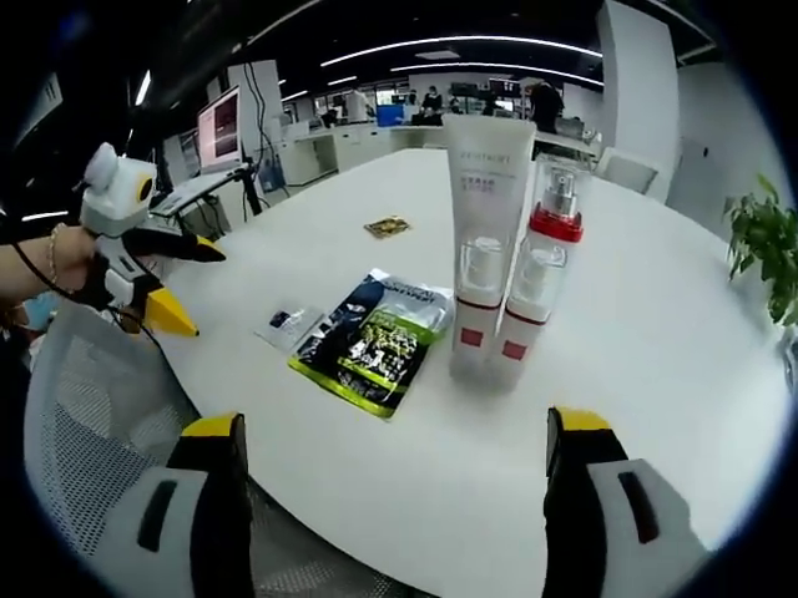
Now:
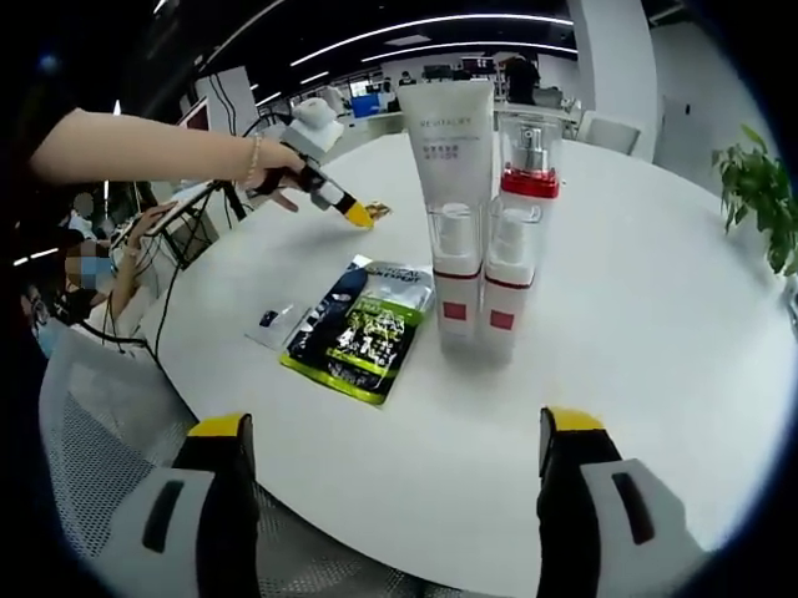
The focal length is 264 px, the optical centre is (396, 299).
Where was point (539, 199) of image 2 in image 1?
[564, 242]
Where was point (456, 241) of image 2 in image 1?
[484, 273]
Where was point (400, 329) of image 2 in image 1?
[412, 347]
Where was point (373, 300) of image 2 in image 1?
[388, 315]
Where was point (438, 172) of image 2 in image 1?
[472, 204]
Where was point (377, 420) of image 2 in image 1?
[383, 432]
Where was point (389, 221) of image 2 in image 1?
[407, 237]
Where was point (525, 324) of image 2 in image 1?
[535, 356]
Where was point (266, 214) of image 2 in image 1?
[282, 213]
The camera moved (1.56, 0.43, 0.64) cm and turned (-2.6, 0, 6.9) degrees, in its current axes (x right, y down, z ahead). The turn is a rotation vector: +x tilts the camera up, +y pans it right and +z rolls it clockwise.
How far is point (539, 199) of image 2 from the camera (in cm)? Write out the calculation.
Match in image 1: (564, 242)
Lens distortion: too large to triangulate
Depth ≈ 13.1 cm
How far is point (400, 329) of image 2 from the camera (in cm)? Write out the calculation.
Match in image 1: (412, 347)
Lens distortion: small
With the camera's turn undone = (412, 347) rotated by (2.6, 0, -6.9) degrees = (417, 332)
Disparity in x = 417 - 400 = 17 px
Pixels from centre = 417 - 396 = 21 px
Depth = (focal length × move right - pixels from centre × move ahead) / disparity = (264 × 1.56 - 21 × 0.64) / 17 = (411.84 - 13.44) / 17 = 398.4 / 17 = 23.4 cm
